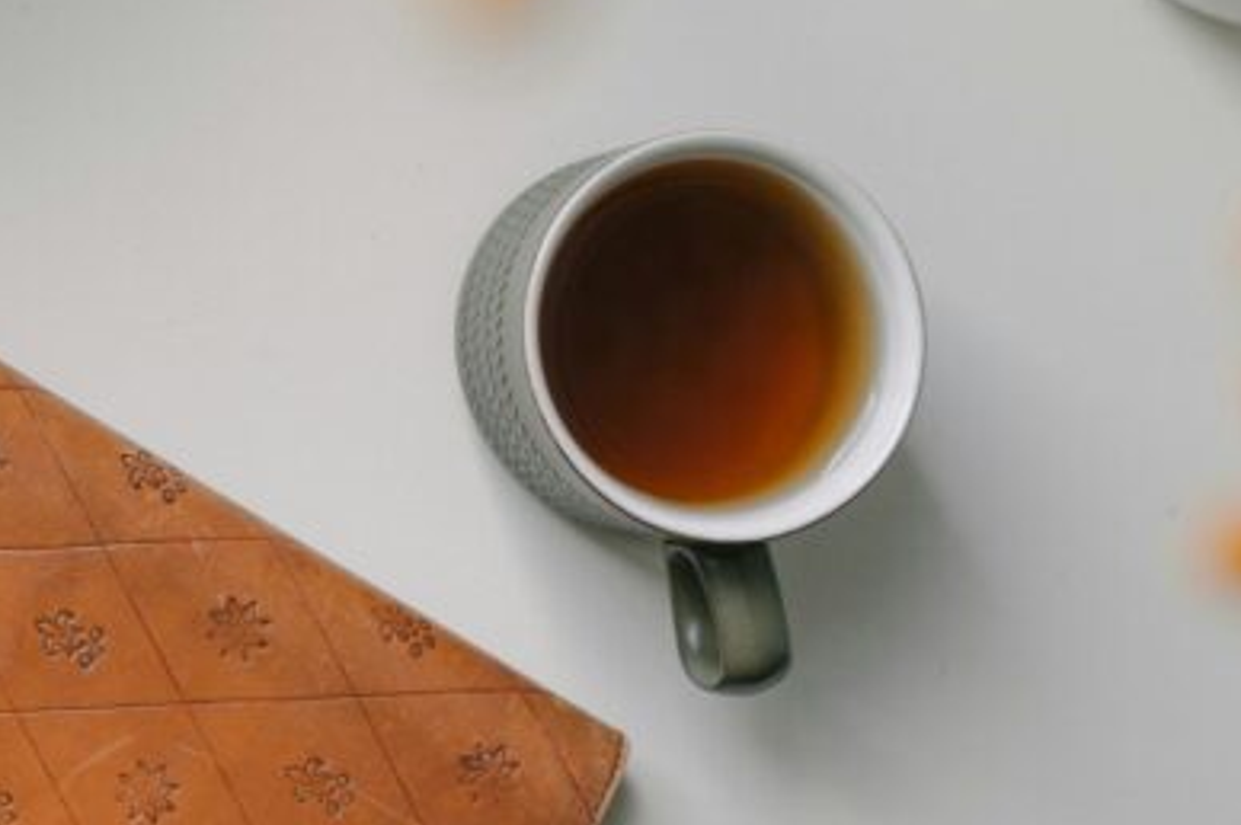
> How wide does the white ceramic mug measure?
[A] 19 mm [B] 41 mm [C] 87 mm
[C]
